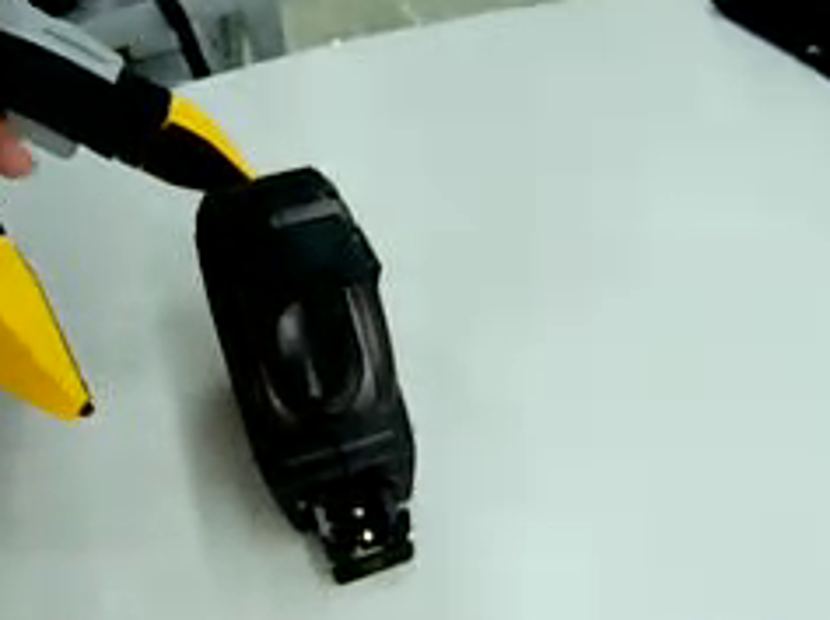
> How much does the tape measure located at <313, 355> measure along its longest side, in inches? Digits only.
4.8
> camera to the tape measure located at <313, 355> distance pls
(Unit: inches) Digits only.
7.7
